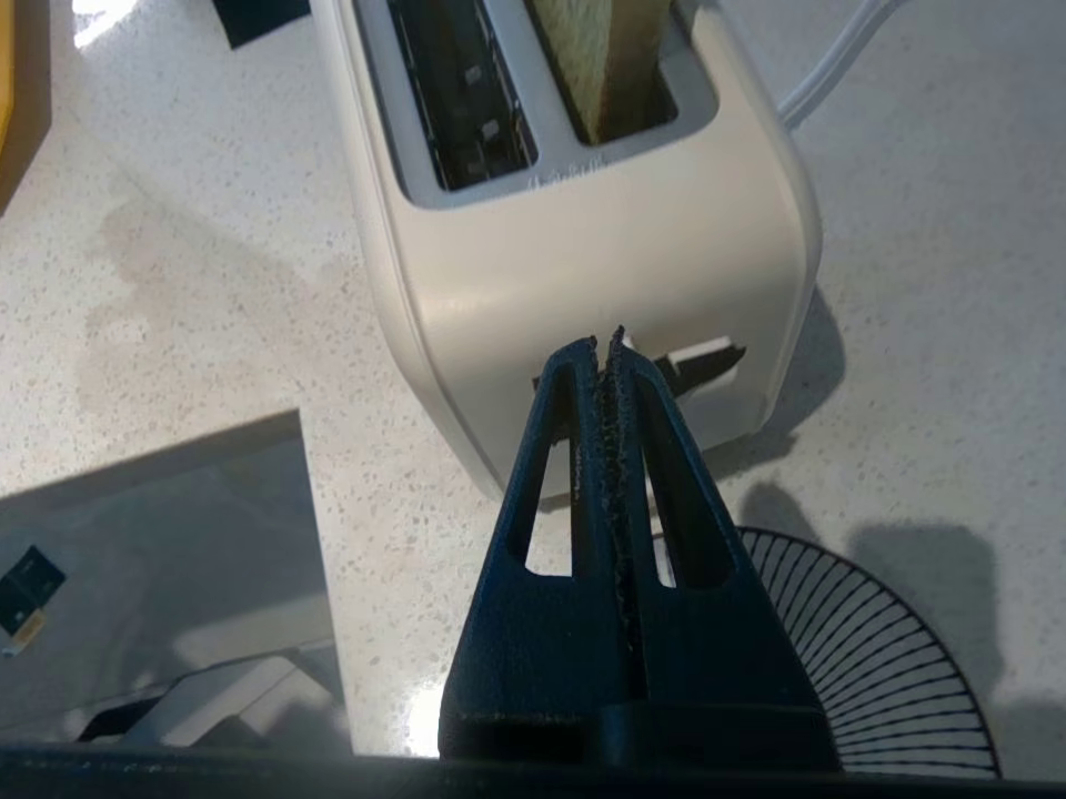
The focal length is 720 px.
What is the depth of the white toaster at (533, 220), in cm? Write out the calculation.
Actual size ~ 12.1 cm
Opposite edges: (364, 255), (800, 166)
Size in the image = sqrt((800 - 364)**2 + (255 - 166)**2) = 445 px
Depth = focal length * actual size / size in the image = 720 * 12.1 / 445 = 19.6 cm
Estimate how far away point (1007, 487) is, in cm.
31.3
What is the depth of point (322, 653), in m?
1.072
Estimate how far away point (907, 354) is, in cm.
33.9
